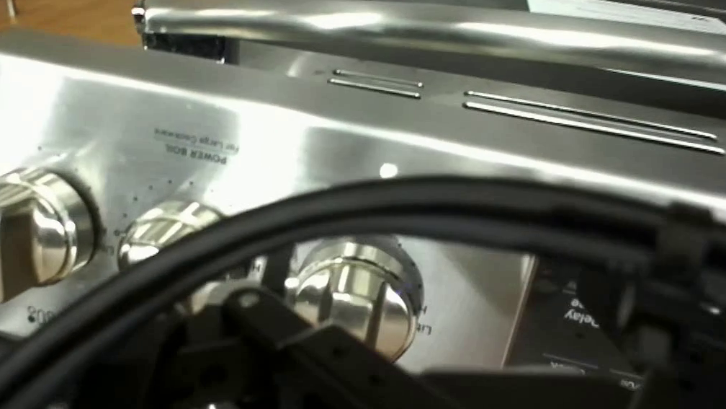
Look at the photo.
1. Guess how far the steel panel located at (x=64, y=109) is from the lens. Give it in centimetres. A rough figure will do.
Estimated at 21 cm.
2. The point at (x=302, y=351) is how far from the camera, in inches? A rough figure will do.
I'd estimate 4 in.
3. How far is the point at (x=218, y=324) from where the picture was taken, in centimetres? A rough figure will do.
I'd estimate 11 cm.
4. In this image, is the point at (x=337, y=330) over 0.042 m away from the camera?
yes
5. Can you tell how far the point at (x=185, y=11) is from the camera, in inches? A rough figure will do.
Looks like 12 in.
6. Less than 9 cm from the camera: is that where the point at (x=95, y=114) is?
no
